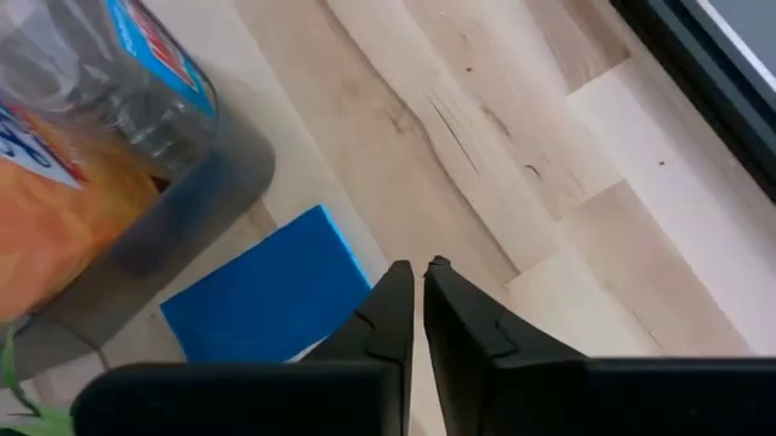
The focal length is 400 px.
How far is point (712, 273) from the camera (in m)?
0.203
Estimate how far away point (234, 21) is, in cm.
25.3
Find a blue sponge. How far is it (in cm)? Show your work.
Pixel: (286, 292)
Endpoints: (187, 356), (350, 252)
Span in the image = √((350 - 187)² + (356 - 252)²) = 193 px
True span ≈ 10.9 cm
Distance from the camera = focal length · true span / span in the image = 400 · 10.9 / 193 = 22.6 cm
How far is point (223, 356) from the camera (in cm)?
21.7
